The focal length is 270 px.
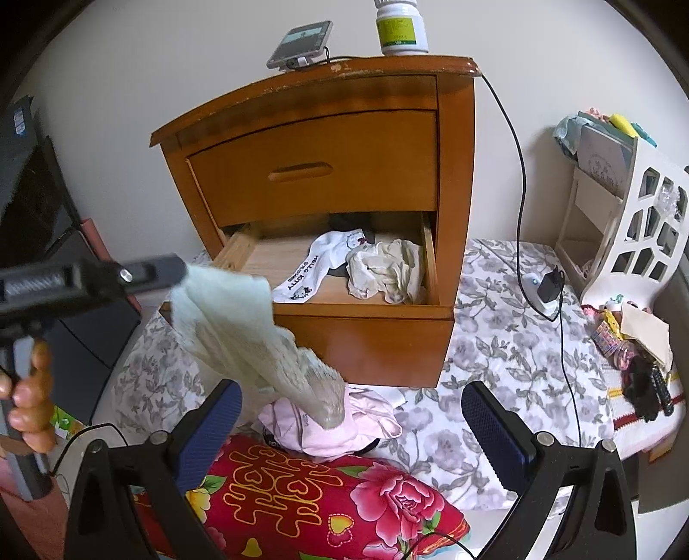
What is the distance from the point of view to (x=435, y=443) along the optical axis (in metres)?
0.38

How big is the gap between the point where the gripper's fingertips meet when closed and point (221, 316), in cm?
9.0

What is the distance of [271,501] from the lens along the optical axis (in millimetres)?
215

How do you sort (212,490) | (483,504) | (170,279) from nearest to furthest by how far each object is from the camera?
(170,279) < (212,490) < (483,504)

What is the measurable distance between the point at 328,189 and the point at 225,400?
13.00 inches

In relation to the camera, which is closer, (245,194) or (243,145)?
(243,145)

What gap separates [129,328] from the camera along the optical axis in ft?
4.18

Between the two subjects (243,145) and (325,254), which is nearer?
(243,145)

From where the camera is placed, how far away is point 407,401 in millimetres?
445

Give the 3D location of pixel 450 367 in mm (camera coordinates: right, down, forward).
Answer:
(194, 123, 472)

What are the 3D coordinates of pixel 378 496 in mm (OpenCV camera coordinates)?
(33, 213, 235)

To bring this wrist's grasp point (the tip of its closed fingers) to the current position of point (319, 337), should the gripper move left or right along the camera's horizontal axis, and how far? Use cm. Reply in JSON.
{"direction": "left", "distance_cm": 3.3}

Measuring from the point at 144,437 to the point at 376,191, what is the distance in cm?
71.7

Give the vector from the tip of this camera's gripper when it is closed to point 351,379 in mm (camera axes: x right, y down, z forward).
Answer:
(2, 65, 214)

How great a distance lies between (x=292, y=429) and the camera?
12.88 inches

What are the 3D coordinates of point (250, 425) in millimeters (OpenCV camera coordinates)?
(-189, 236, 445)

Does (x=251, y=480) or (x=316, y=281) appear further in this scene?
(x=316, y=281)

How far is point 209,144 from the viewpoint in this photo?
0.31 meters

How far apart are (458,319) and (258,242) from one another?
470 millimetres

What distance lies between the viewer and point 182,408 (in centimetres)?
48.2

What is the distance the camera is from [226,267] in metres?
0.44

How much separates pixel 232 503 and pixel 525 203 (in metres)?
0.93

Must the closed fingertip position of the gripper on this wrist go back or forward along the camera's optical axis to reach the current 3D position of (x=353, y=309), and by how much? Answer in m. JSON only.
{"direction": "forward", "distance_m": 0.123}

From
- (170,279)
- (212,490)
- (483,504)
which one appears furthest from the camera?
(483,504)

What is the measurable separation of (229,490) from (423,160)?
0.47 metres

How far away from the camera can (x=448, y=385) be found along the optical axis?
44.9 cm

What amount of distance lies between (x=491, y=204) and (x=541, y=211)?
18.5 centimetres
